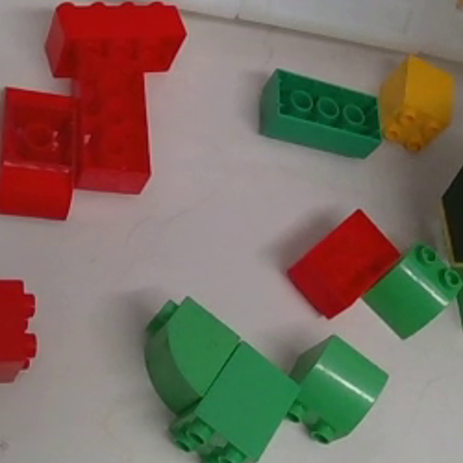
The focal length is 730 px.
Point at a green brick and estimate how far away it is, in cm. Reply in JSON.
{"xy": [319, 113], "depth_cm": 38.6}
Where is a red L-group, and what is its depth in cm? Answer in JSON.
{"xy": [93, 106], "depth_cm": 33.4}
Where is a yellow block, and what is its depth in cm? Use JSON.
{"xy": [417, 102], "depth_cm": 40.9}
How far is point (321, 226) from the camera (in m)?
0.381
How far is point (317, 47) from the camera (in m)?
0.441
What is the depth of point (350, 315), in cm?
36.4
